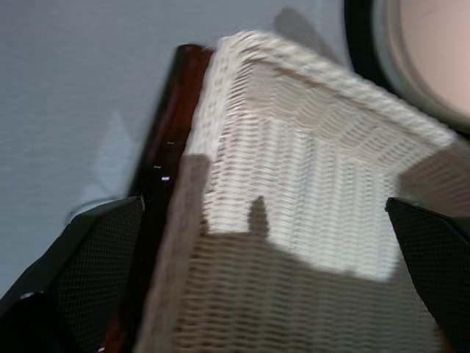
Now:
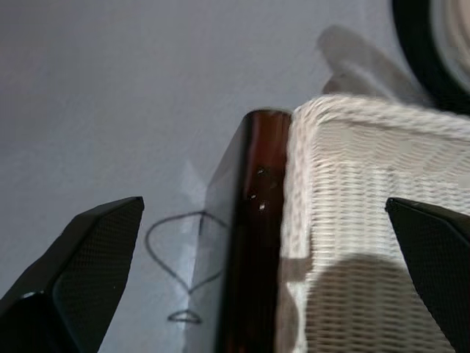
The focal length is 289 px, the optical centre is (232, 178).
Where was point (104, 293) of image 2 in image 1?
on the gripper
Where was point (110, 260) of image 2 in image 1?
on the gripper
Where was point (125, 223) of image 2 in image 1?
on the gripper
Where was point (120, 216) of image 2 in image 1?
on the gripper
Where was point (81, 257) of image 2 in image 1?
on the gripper
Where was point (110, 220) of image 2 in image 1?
on the gripper
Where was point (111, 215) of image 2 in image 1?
on the gripper
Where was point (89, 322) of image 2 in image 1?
on the gripper
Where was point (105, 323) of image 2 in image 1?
on the gripper
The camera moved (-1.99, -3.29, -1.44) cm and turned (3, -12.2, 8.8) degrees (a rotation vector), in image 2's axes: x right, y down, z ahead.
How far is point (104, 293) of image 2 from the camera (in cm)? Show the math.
In image 1: it moves with the camera, so can't triangulate
Depth: about 8.1 cm
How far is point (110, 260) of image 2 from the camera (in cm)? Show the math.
In image 1: it moves with the camera, so can't triangulate
Depth: about 8.5 cm
